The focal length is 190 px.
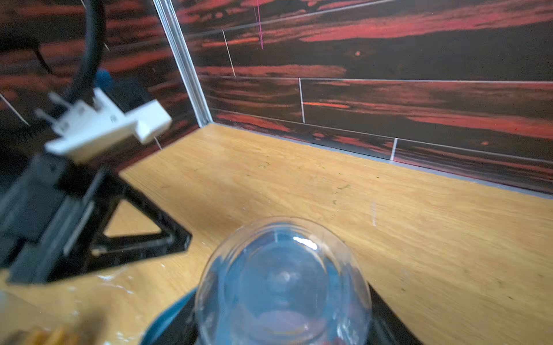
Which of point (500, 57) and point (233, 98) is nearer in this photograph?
point (500, 57)

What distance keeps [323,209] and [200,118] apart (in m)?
0.624

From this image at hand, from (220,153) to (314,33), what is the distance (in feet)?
1.177

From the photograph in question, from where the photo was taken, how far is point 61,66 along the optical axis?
473 millimetres

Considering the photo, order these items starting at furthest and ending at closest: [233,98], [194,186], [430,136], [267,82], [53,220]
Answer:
[233,98]
[267,82]
[194,186]
[430,136]
[53,220]

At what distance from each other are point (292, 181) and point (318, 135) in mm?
167

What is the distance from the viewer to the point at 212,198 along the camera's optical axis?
406 mm

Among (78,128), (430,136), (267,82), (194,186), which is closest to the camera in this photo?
(78,128)

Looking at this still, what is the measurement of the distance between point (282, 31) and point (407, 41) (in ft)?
0.807

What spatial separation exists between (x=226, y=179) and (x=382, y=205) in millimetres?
324

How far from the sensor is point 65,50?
472 mm

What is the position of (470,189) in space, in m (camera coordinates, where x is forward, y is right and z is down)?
(0.328, 0.323, 0.030)

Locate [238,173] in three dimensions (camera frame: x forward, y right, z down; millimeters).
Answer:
(462, -99, 6)

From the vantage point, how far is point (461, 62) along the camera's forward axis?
293 mm

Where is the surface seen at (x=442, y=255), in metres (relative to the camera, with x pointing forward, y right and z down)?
(0.254, 0.214, 0.104)

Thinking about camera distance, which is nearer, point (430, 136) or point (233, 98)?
point (430, 136)

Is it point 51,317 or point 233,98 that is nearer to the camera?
point 51,317

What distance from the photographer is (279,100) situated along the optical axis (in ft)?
1.740

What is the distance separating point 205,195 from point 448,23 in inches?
19.49

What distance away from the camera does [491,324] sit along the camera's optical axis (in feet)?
0.640

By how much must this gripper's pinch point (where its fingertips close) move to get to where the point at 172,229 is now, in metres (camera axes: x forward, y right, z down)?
(0.045, -0.079, -0.011)

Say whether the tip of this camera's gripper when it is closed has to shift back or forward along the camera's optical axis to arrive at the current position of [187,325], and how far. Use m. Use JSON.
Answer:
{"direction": "back", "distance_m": 0.027}

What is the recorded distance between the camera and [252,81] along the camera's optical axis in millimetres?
552

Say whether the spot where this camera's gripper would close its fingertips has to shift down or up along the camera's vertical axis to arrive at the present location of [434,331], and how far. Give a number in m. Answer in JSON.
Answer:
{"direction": "down", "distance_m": 0.103}

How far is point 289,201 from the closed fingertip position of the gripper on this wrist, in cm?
27.5

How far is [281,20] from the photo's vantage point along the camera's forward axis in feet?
1.357

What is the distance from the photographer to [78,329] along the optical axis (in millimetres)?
248
